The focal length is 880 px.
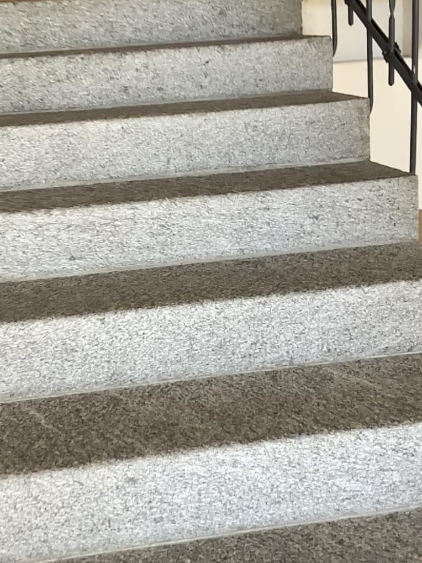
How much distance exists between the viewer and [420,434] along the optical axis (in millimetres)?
1515

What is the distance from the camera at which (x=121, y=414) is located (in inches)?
62.8

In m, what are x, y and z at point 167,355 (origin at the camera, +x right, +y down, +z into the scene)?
(-0.08, 0.14, 1.70)

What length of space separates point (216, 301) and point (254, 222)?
13.6 inches

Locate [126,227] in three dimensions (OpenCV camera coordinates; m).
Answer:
(-0.19, -0.12, 1.94)

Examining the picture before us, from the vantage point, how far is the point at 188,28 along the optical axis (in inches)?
104

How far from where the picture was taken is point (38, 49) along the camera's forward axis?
2545mm

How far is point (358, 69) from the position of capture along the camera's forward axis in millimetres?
2609

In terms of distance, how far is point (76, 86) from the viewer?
2.39 metres

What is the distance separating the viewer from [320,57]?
2492mm

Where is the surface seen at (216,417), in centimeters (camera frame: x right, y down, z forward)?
(1, 24, 156)

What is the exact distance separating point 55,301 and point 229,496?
1.74 ft

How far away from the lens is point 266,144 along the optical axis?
224 centimetres

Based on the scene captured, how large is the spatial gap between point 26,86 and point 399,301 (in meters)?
1.22

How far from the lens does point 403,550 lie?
4.63 ft

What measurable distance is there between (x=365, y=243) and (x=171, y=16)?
3.57 feet
